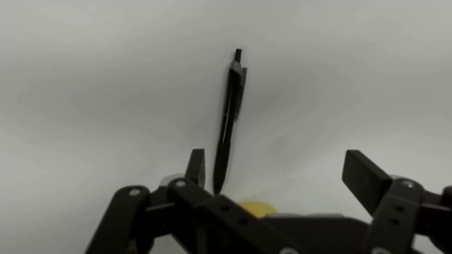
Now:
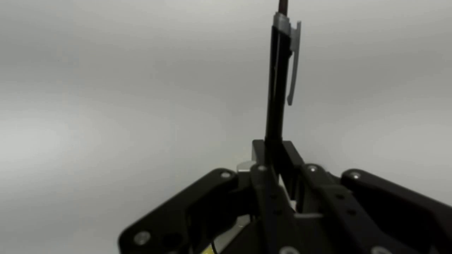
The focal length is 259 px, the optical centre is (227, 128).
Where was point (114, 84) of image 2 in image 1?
[56, 90]
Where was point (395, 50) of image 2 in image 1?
[439, 59]
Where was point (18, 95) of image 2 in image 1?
out of view
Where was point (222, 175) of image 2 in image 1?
on the gripper
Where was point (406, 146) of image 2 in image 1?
[424, 168]
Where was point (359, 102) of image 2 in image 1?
[388, 120]
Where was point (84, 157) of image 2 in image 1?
[11, 197]
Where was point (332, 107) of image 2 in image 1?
[357, 125]
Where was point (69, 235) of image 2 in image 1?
out of view
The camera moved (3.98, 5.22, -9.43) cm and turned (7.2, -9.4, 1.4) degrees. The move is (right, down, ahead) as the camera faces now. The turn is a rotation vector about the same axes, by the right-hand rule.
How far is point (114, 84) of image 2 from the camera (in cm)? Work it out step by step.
In image 1: (56, 90)
Lens distortion: small
Without the rotation = (56, 90) rotated by (-7.2, 9.4, -1.4) degrees = (112, 128)
Disparity in y = 128 - 84 = 44 px
Pixels from centre = 128 - 128 = 0 px
Depth = (focal length · move down - pixels from centre · move ahead) / disparity = (259 · 5.22 - 0 · (-9.43)) / 44 = (1351.98 - 0) / 44 = 1351.98 / 44 = 30.7 cm
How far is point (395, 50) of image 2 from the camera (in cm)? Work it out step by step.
In image 1: (439, 59)
Lens distortion: small
Without the rotation = (439, 59) rotated by (-7.2, 9.4, -1.4) degrees = (512, 78)
Disparity in x = 512 - 395 = 117 px
Pixels from centre = 512 - 227 = 285 px
Depth = (focal length · move right - pixels from centre · move ahead) / disparity = (259 · 3.98 - 285 · (-9.43)) / 117 = (1030.82 - (-2687.55)) / 117 = 3718.37 / 117 = 31.8 cm
